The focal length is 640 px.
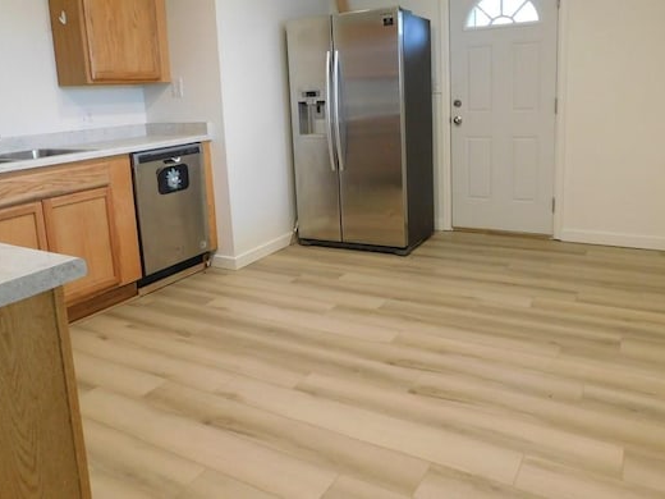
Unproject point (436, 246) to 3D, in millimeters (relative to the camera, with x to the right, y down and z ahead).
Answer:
(775, -24, 4764)

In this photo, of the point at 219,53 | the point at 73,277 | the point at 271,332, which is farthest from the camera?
the point at 219,53

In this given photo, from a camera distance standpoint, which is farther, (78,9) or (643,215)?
(643,215)

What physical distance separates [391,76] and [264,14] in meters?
1.01

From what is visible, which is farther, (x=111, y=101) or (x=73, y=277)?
(x=111, y=101)

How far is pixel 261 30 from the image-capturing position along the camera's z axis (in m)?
4.40

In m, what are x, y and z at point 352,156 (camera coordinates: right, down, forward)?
(0.14, -0.66, 4.51)

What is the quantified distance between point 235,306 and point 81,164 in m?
1.13

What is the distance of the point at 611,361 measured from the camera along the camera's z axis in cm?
277

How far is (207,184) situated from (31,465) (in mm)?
3199

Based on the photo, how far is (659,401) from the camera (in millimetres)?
2430

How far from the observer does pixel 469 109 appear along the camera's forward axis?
490 centimetres

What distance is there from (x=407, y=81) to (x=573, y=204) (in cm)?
153

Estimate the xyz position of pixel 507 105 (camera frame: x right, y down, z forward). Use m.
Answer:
(1.30, -1.07, 4.76)

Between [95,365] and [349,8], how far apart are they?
3.49 metres

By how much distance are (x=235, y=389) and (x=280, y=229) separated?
90.5 inches

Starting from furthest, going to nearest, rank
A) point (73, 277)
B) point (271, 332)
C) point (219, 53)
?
1. point (219, 53)
2. point (271, 332)
3. point (73, 277)

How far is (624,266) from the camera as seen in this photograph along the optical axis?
13.5 ft

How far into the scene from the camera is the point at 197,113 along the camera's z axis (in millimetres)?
4204

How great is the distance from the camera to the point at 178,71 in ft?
13.8

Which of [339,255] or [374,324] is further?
[339,255]

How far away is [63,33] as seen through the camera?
3.69 metres

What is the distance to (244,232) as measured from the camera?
14.5ft
